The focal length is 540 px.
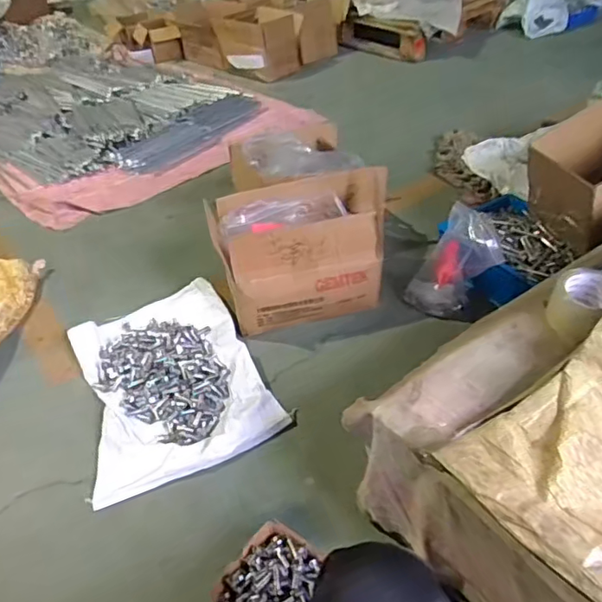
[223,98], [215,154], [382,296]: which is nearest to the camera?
[382,296]

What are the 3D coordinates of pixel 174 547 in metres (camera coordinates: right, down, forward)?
(-0.212, 0.412, 0.904)

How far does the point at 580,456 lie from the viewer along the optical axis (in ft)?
2.022

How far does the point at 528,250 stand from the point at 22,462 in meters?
1.191

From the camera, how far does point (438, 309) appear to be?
1.263 m

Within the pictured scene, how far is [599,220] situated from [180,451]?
98.4 centimetres

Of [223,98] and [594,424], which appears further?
[223,98]

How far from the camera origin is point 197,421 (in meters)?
1.099

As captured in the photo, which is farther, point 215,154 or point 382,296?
point 215,154

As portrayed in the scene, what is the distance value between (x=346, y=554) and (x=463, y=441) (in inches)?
9.45

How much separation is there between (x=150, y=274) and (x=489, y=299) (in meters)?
0.953

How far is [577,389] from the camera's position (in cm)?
66.6

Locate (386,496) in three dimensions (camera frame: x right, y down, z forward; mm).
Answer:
(130, 298, 822)

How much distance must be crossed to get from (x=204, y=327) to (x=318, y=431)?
1.391 ft

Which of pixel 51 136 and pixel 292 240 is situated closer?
pixel 292 240

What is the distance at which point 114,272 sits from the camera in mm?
1645

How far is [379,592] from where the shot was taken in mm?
426

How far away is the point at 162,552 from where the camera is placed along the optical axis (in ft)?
2.933

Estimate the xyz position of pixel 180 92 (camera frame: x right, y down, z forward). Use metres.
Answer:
(-0.603, -1.043, 2.699)

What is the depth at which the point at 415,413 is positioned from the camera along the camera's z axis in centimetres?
70.6

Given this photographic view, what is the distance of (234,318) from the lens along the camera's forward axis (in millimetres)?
1323

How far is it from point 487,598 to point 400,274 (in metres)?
0.950

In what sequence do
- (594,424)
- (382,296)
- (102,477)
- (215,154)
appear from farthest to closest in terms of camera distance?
(215,154) > (382,296) > (102,477) > (594,424)
